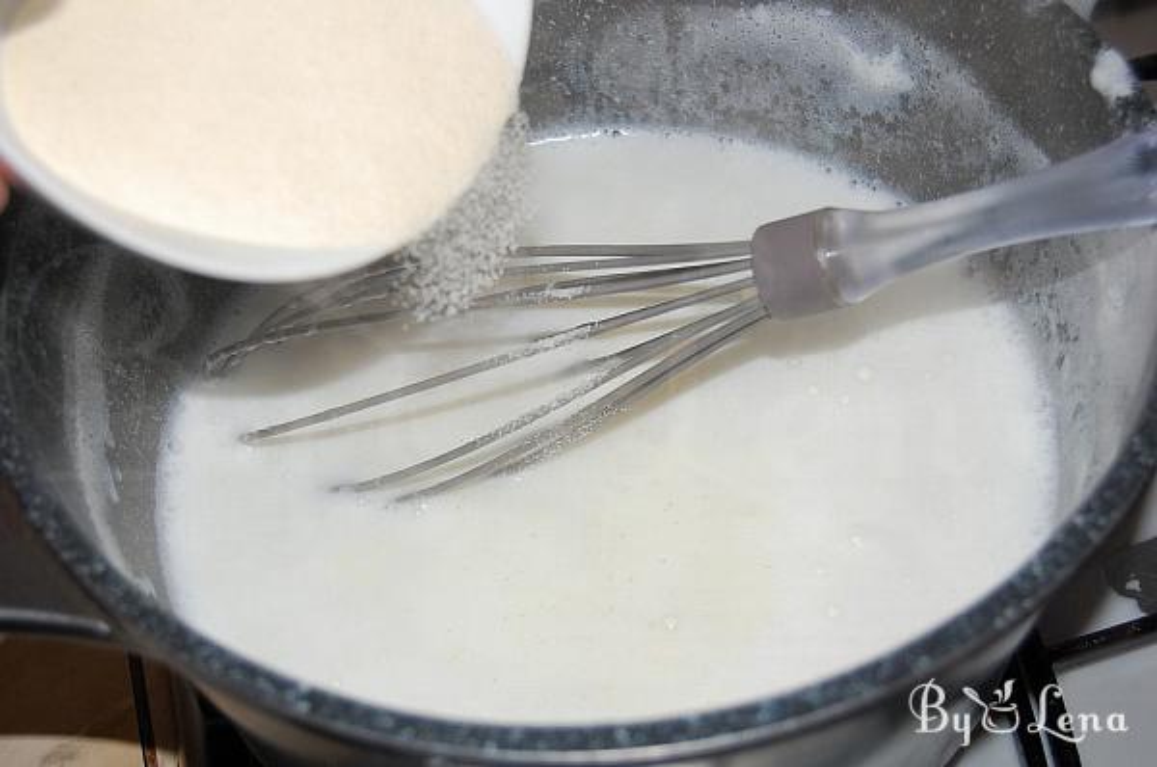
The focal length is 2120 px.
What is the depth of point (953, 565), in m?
0.458
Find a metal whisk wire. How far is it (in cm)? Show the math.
Location: (596, 370)
Endpoints: (211, 370), (758, 301)
Span in pixels = √((758 − 211)² + (370 − 301)²) = 551 px
Physical span ≈ 12.5 cm
Depth = focal length × physical span / span in pixels = 2120 × 12.5 / 551 = 48.1 cm
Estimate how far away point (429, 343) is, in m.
0.510
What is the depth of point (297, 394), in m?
0.505
